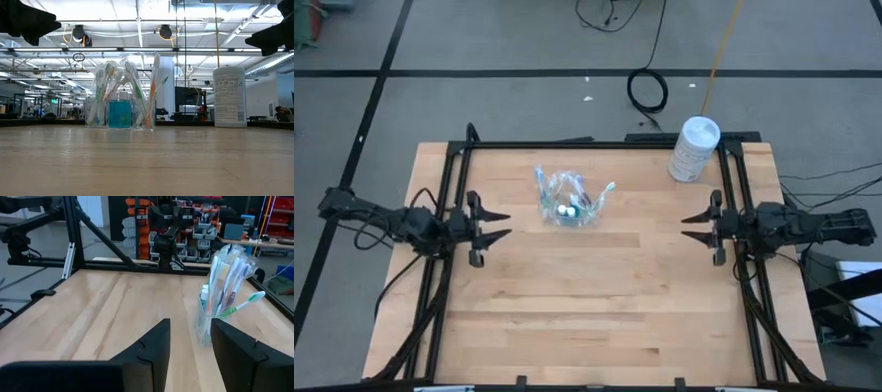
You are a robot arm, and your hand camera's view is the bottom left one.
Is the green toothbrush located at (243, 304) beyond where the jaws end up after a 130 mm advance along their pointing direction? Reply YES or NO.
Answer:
YES
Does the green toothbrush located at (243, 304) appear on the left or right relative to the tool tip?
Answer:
right
